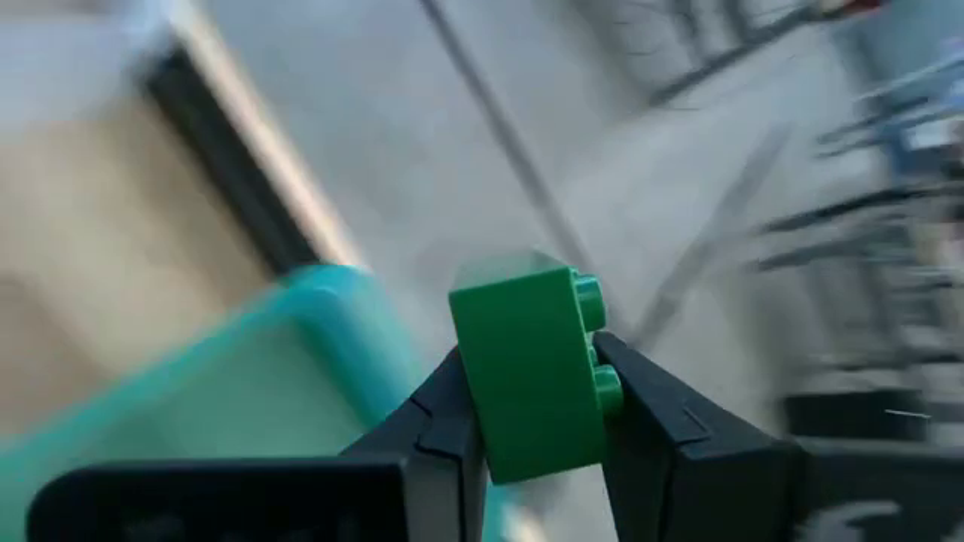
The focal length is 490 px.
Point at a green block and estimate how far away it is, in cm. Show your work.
Pixel: (530, 369)
Edges: (467, 378), (594, 349)
Size in pixels = √((594 - 467)² + (378 - 349)²) = 130 px
Actual size ≈ 2.1 cm
Distance = focal length × actual size / size in pixels = 490 × 2.1 / 130 = 7.9 cm
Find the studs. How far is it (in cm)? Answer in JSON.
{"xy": [595, 306], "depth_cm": 8.4}
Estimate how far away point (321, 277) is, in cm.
16.8
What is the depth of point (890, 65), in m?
3.23
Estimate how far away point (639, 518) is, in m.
0.07
